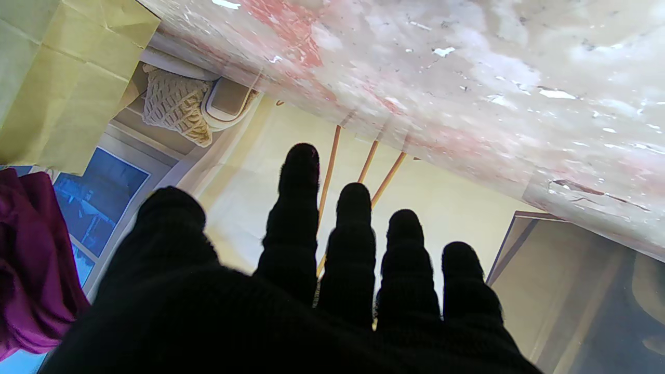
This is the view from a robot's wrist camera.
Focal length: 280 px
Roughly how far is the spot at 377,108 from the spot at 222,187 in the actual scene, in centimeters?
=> around 45.6 centimeters
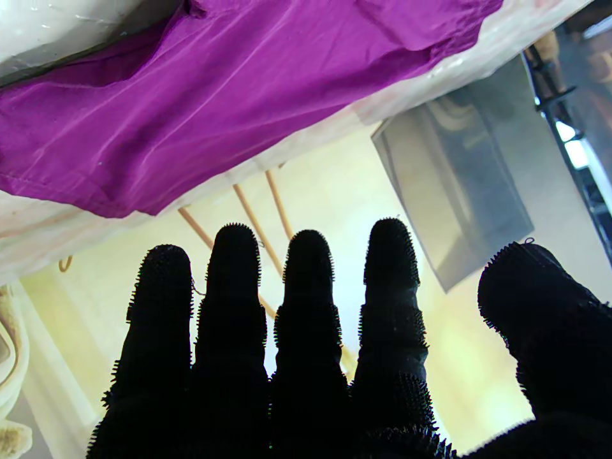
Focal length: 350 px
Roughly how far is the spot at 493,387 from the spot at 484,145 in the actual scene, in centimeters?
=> around 55.1 centimeters
